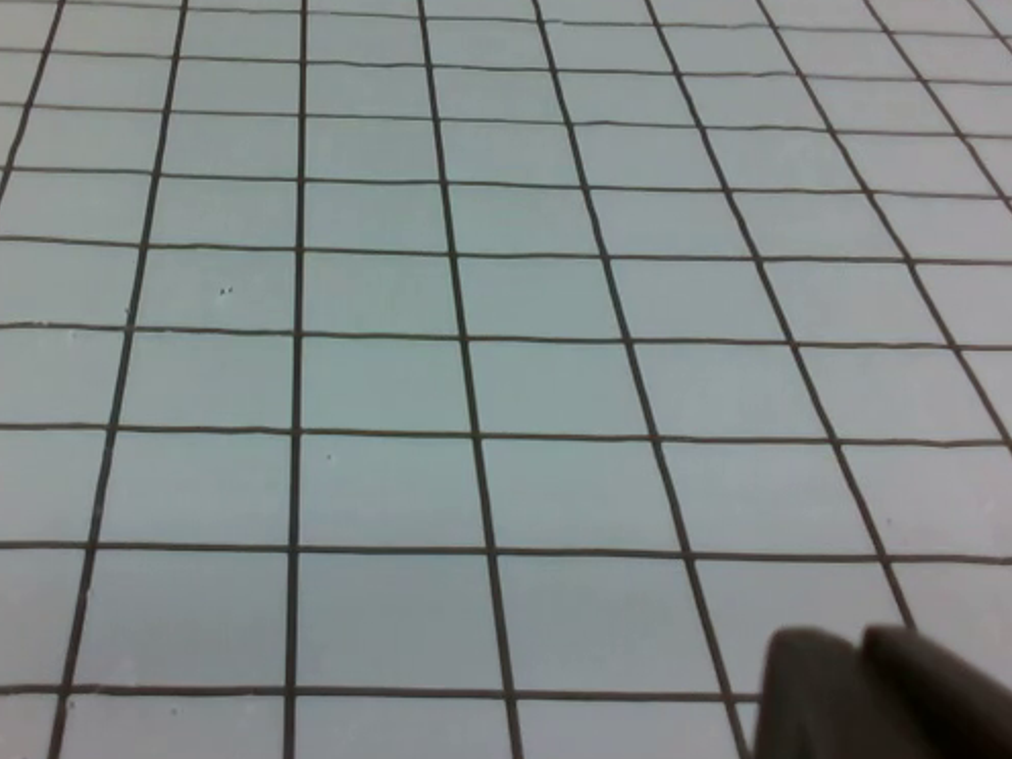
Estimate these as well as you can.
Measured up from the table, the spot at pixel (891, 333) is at 0.0 cm.
